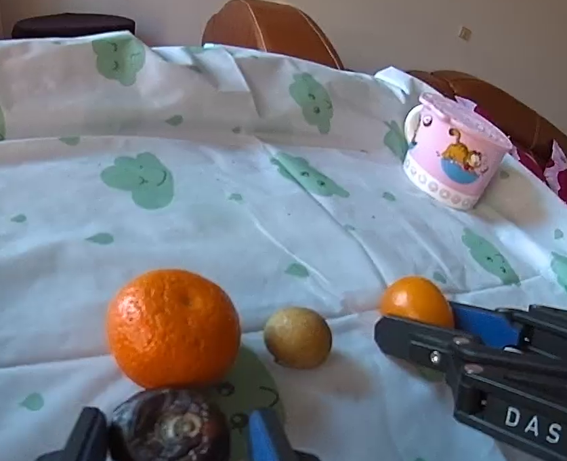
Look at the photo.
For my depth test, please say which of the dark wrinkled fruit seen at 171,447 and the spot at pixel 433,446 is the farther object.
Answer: The spot at pixel 433,446
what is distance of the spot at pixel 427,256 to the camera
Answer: Roughly 28.0 centimetres
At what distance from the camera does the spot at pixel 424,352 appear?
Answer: Roughly 16.3 centimetres
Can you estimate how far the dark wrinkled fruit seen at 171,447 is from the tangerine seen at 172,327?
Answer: Roughly 3.8 centimetres
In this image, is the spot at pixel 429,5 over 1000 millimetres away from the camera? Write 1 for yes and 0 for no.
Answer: 1
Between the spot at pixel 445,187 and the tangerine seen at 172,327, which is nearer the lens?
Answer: The tangerine seen at 172,327
